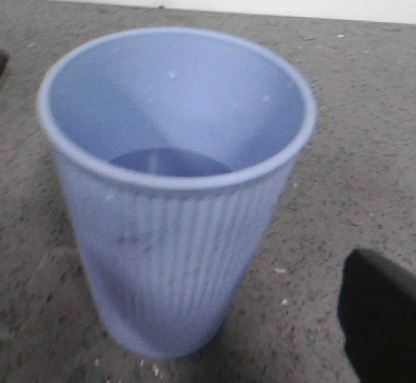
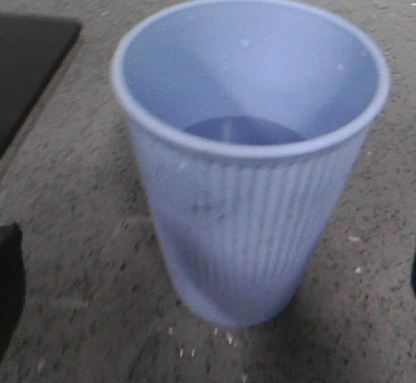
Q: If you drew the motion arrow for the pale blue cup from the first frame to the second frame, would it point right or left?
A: Right.
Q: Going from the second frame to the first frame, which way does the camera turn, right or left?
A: Right.
